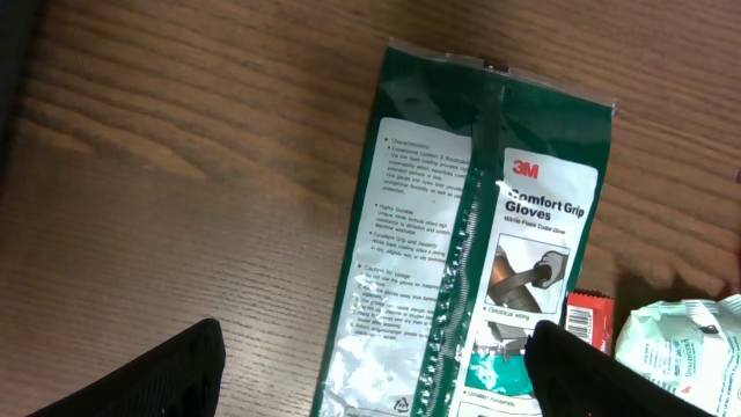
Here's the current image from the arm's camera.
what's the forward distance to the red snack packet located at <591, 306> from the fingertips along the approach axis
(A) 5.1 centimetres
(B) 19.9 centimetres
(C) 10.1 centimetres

(C)

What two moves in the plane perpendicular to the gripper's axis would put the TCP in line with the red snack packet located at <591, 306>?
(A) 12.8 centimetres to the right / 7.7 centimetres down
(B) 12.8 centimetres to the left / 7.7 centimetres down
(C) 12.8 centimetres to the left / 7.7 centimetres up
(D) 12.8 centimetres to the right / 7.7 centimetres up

(A)

